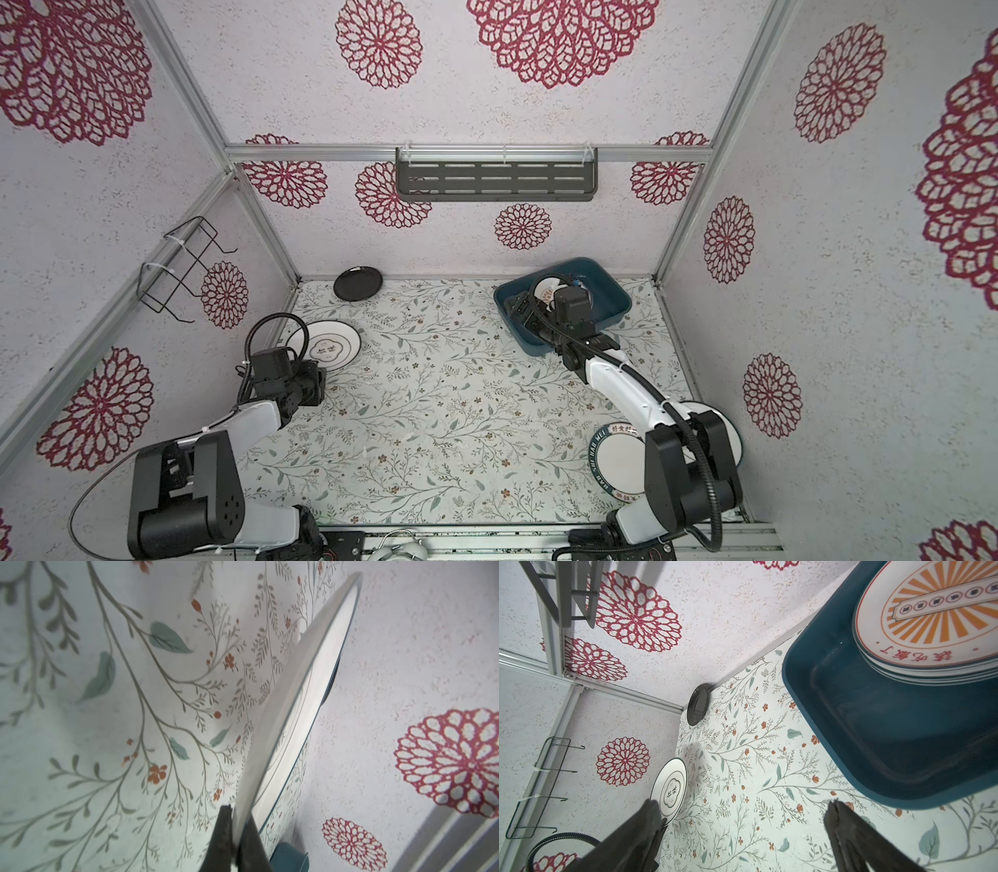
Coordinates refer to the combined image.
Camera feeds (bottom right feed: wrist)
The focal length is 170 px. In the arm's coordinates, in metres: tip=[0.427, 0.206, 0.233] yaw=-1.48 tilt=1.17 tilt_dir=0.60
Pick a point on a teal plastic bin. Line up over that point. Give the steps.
Teal plastic bin: at (850, 711)
Spot straight below the gripper: (871, 807)
Error right in the picture ≈ 0.009 m, ignoring height (the point only appears left of the landing spot because of the viewpoint)
Error up in the picture ≈ 0.121 m
Picture right, in the arm's axes = (cos(yaw), sin(yaw)) = (cos(-1.48), sin(-1.48)) = (0.091, -0.996)
Picture up, in the arm's axes = (-sin(yaw), cos(yaw)) = (0.996, 0.091)
Move = error right × picture right + error up × picture up = 0.009 × (0.091, -0.996) + 0.121 × (0.996, 0.091) = (0.121, 0.002) m
Goal = tip + move = (0.427, 0.206) + (0.121, 0.002) = (0.548, 0.208) m
Length of the move = √(0.121² + 0.002²) = 0.121 m
Lined up before the move (within 0.02 m)? 0.121 ≥ 0.02, so no
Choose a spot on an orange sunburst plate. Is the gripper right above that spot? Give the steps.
Orange sunburst plate: at (931, 614)
Spot straight below the gripper: (871, 807)
Error right in the picture ≈ 0.122 m
Error up in the picture ≈ 0.178 m
Picture right, in the arm's axes = (cos(yaw), sin(yaw)) = (cos(-1.48), sin(-1.48)) = (0.091, -0.996)
Picture up, in the arm's axes = (-sin(yaw), cos(yaw)) = (0.996, 0.091)
Move = error right × picture right + error up × picture up = 0.122 × (0.091, -0.996) + 0.178 × (0.996, 0.091) = (0.188, -0.105) m
Goal = tip + move = (0.427, 0.206) + (0.188, -0.105) = (0.615, 0.101) m
Length of the move = √(0.188² + (-0.105)²) = 0.215 m
Lined up (within 0.02 m)? 0.215 ≥ 0.02, so no
